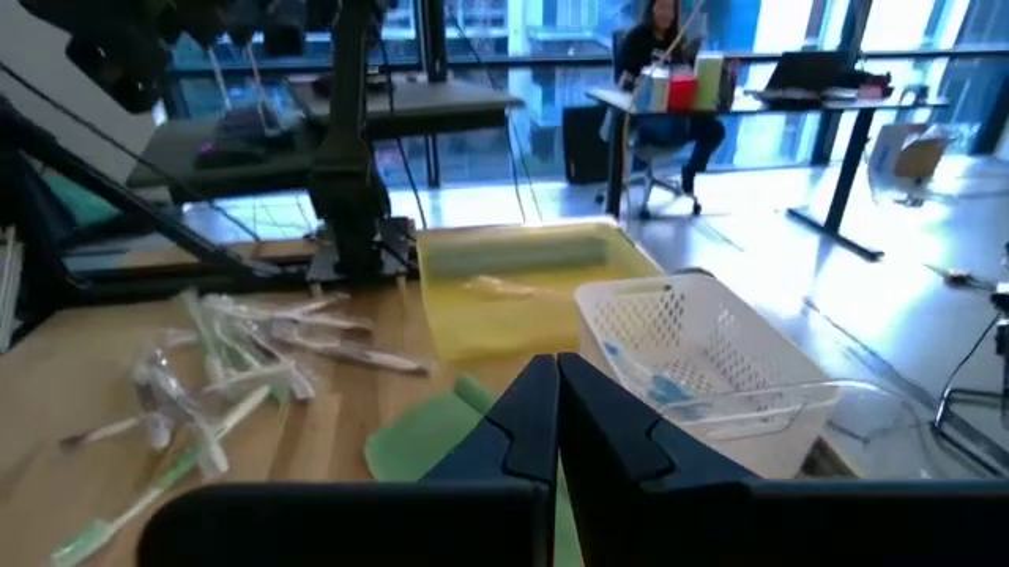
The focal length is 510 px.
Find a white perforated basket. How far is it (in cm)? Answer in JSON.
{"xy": [670, 328], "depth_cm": 51.4}
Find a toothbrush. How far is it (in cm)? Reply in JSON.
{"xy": [100, 533], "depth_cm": 33.7}
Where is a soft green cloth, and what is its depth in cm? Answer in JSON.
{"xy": [407, 446], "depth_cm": 40.8}
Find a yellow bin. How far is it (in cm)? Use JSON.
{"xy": [502, 273], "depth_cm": 67.5}
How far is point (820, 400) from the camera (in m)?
0.324
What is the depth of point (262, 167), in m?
0.945
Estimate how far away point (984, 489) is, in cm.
3.4
